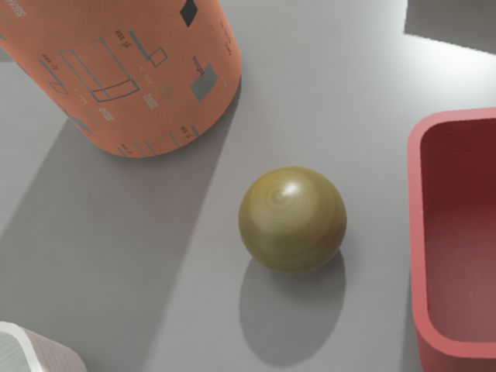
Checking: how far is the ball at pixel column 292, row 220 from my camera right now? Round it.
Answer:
The ball at pixel column 292, row 220 sits 21 centimeters from the camera.
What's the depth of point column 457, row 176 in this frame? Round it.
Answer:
Measured from the camera, point column 457, row 176 is 22 centimeters away.
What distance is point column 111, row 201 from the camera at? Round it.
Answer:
The z-distance from the camera to point column 111, row 201 is 28 centimeters.
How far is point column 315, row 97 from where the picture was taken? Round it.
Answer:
The distance between the lens and point column 315, row 97 is 27 centimeters.
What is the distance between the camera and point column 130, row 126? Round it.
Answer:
Point column 130, row 126 lies at roughly 26 centimeters from the camera.
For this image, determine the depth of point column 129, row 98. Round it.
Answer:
In this image, the depth of point column 129, row 98 is roughly 24 centimeters.
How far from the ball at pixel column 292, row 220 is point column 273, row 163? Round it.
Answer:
Measured point to point, point column 273, row 163 and the ball at pixel column 292, row 220 are 6 centimeters apart.
